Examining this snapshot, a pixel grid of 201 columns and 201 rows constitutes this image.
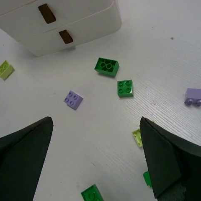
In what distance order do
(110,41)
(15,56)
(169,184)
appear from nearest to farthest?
(169,184) → (110,41) → (15,56)

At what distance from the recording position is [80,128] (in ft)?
1.235

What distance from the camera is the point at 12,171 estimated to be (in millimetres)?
84

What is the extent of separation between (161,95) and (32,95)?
0.336 metres

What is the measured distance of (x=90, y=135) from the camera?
36.3 cm

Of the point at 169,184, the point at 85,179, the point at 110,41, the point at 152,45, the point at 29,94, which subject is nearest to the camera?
the point at 169,184

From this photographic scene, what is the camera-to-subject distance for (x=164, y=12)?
393 millimetres

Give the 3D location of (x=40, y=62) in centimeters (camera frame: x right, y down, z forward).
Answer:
(-17.4, -11.1, 48.0)

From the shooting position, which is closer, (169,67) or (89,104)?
(169,67)

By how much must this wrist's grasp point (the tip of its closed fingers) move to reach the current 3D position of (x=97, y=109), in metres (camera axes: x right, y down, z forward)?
(-0.002, 0.002, 0.227)

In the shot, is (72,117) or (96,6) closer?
(96,6)

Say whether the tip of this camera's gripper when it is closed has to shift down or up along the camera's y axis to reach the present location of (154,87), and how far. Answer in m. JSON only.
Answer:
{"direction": "up", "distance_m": 0.046}

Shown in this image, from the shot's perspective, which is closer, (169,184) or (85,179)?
(169,184)

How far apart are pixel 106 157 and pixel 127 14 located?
35.9cm

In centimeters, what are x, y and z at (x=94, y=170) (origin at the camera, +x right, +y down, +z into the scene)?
(-1.3, 14.5, 33.8)

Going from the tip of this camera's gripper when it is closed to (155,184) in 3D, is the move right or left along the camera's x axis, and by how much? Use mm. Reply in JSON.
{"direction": "right", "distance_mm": 41}

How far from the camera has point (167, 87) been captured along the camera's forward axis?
1.111 feet

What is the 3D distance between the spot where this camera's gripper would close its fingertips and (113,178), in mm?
220

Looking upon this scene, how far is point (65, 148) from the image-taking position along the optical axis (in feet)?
1.225

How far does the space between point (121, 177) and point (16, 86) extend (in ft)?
1.266

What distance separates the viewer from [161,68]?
0.354 meters

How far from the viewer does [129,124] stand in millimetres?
342

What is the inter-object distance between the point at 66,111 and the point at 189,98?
267mm

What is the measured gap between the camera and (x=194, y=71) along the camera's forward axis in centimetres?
32.9

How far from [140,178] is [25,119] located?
0.321 m

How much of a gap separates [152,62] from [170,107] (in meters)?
0.109

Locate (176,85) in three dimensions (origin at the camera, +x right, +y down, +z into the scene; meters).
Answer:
(0.155, -0.031, 0.334)
